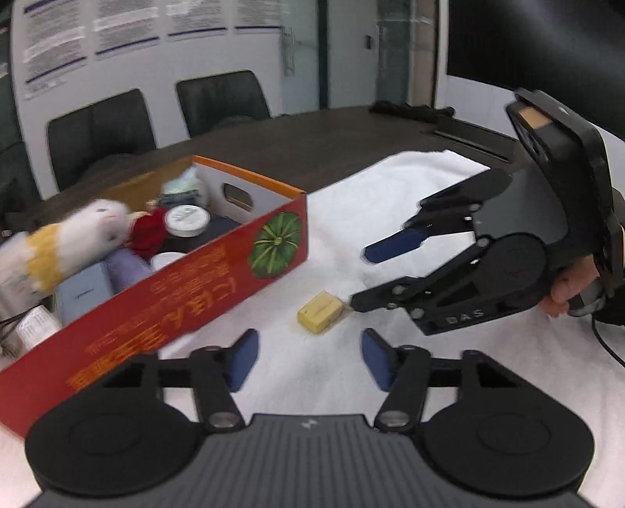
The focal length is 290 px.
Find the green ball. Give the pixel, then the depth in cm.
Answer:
not in this picture
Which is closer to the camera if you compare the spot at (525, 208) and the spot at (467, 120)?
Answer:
spot at (525, 208)
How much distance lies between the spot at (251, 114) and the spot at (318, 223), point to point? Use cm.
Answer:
134.8
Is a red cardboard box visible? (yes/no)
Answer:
yes
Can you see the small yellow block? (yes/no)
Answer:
yes
